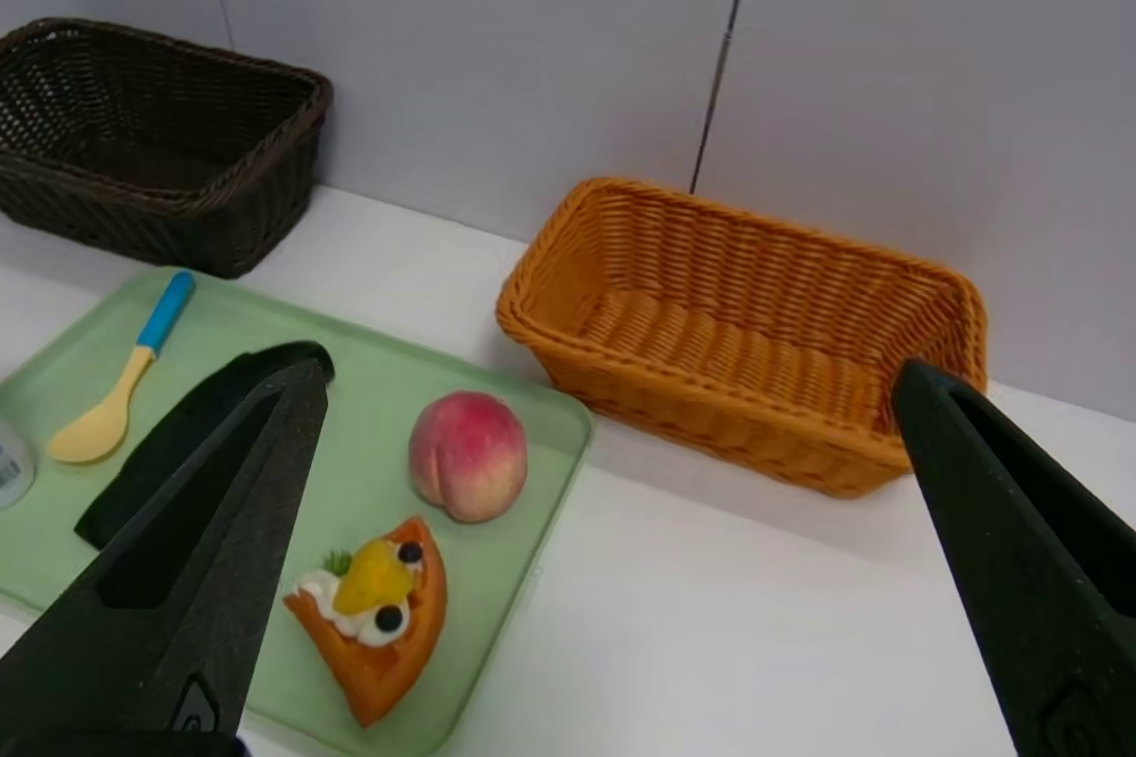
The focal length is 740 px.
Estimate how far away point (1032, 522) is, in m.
0.082
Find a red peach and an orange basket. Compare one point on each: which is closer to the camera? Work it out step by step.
Red peach: at (468, 440), depth ≈ 40.5 cm
Orange basket: at (721, 323), depth ≈ 57.3 cm
Compare the depths: 40.5 < 57.3
Answer: red peach
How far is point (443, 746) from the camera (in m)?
0.361
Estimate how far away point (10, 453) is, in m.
0.428
